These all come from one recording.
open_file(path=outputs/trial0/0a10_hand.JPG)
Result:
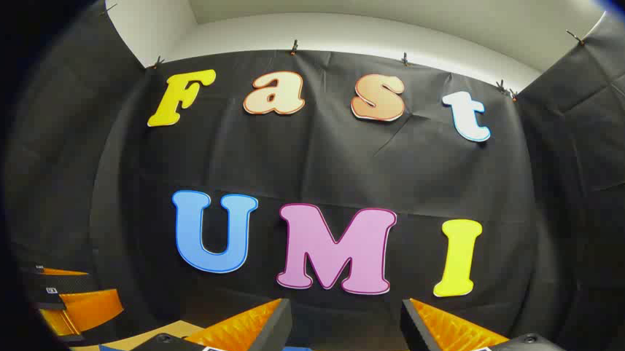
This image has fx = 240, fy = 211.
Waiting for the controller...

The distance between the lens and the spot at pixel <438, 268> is 60 cm.
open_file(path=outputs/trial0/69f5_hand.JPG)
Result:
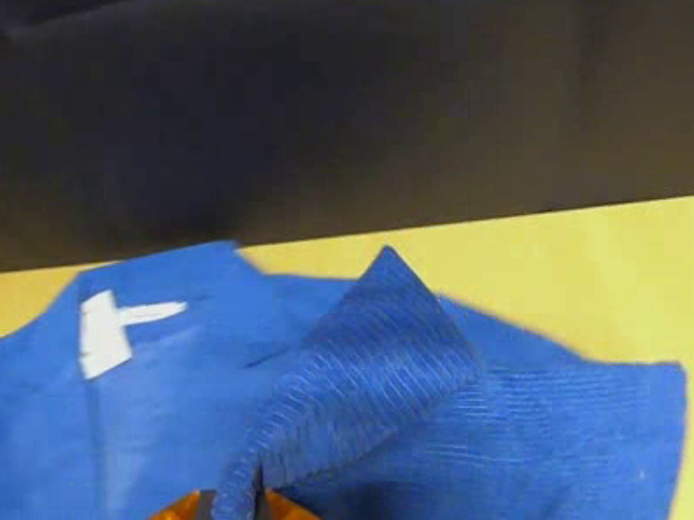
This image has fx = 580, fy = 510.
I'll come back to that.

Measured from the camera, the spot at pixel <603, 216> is 39 cm away.
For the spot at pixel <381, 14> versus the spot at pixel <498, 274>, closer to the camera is the spot at pixel <381, 14>.
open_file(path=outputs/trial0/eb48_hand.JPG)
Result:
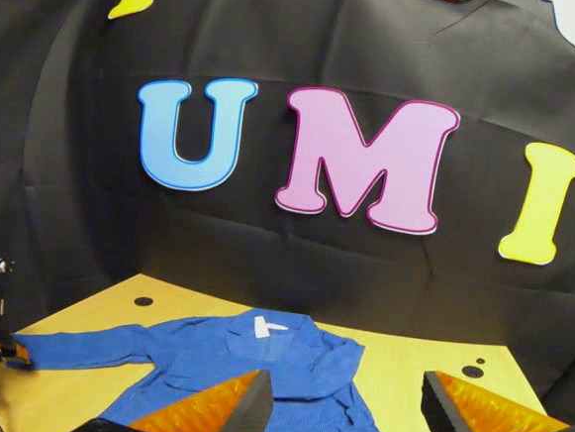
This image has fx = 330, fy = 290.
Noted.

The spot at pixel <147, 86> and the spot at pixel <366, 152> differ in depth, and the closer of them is the spot at pixel <366, 152>.
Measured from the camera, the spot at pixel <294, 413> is 42 cm away.
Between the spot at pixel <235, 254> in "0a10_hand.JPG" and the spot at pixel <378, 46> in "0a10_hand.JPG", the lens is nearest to the spot at pixel <235, 254> in "0a10_hand.JPG".
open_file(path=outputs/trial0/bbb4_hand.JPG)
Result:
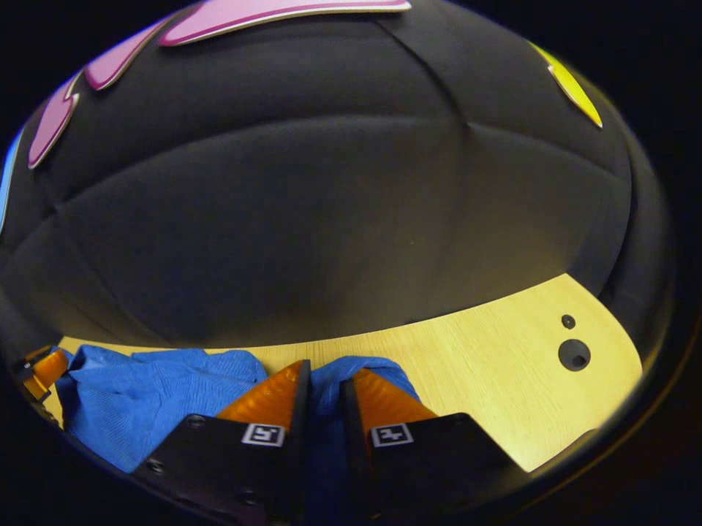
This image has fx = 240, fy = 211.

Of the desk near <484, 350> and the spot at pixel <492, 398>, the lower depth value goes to the spot at pixel <492, 398>.
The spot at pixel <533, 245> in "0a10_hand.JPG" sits 56 cm from the camera.
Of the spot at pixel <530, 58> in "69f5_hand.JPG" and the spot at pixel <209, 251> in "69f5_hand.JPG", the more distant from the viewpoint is the spot at pixel <209, 251> in "69f5_hand.JPG".
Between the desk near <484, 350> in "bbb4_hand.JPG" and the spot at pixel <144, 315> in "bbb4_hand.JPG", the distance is 34 cm.
